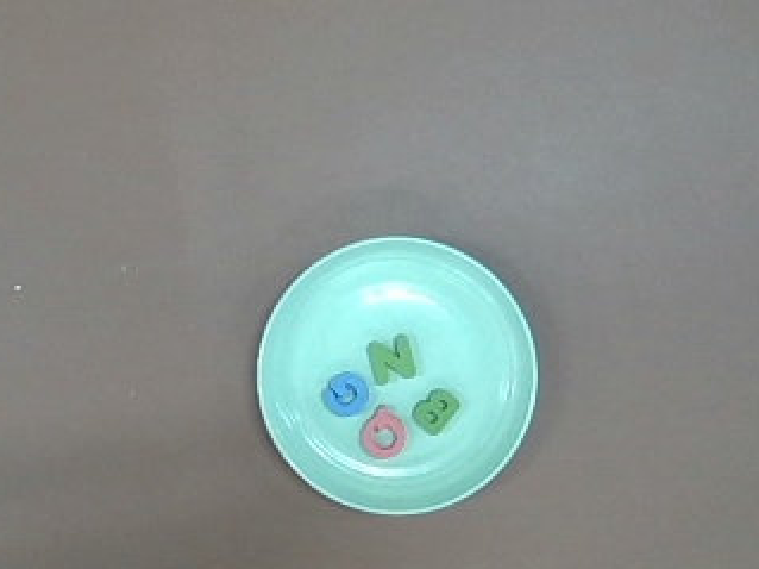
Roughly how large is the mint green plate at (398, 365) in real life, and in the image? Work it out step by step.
Real span ≈ 19.9 cm
Opposite edges: (258, 376), (536, 376)
Apparent span = 536 - 258 = 278 px
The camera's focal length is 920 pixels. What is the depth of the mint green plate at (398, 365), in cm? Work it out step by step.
Depth = focal length × real span / apparent span = 920 × 19.9 / 278 = 65.9 cm
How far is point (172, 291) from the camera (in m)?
0.69
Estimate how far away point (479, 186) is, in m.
0.67
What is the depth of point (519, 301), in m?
0.67
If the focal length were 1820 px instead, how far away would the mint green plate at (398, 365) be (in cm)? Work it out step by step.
Depth = focal length × real span / apparent span = 1820 × 19.9 / 278 = 130.3 cm
